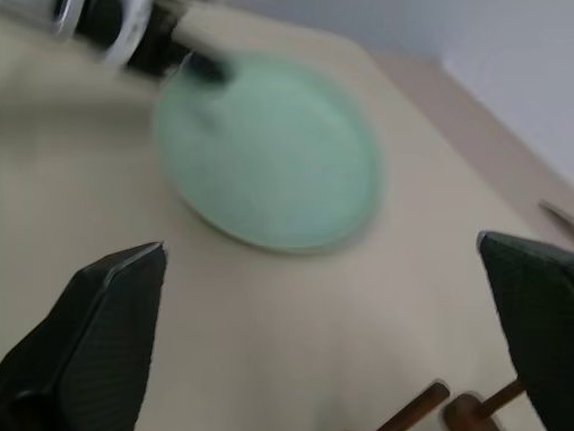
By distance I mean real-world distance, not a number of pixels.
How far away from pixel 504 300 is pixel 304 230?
26.2 centimetres

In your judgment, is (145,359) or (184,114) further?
(184,114)

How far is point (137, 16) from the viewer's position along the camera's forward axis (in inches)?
10.73

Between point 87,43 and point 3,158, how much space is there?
0.098 metres

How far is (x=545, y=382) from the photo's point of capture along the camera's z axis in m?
0.078

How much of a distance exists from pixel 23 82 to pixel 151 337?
0.351 metres

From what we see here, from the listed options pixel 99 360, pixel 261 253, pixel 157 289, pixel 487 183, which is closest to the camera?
pixel 99 360

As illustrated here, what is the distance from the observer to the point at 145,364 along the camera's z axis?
0.083m

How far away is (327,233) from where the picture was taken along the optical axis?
0.357 metres

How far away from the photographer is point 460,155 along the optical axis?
573 mm

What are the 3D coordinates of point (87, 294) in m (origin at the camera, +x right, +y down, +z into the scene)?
(-0.031, 0.012, 0.069)

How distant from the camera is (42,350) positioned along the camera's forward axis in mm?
61

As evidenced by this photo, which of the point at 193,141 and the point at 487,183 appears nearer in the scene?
the point at 193,141

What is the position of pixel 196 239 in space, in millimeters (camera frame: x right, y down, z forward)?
(-63, 17, 308)

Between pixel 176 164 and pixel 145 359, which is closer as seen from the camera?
pixel 145 359

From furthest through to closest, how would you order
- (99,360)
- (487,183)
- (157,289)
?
(487,183) > (157,289) > (99,360)

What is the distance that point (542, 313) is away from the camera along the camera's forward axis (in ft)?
0.255

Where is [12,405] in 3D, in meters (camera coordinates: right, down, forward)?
(-0.035, 0.024, 0.055)

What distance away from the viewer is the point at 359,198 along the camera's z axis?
396mm

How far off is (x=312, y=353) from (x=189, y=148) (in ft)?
0.585

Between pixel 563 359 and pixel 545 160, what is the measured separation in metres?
0.684

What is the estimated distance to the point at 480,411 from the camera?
265mm

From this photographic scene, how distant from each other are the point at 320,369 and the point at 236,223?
119 millimetres
